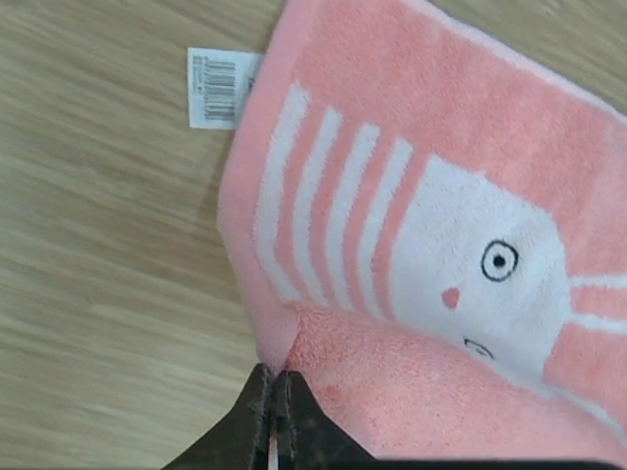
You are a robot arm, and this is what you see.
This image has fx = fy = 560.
- What does the white barcode label near 219,76 measure across? In centimeters, please.
- 2.5 centimetres
- Distance between the towel near 492,267 and the white barcode label near 219,76 please
In centimeters, please.
- 15.3 centimetres
- As seen in the photo, which lies farther from the camera: the white barcode label near 219,76 or the towel near 492,267?
- the towel
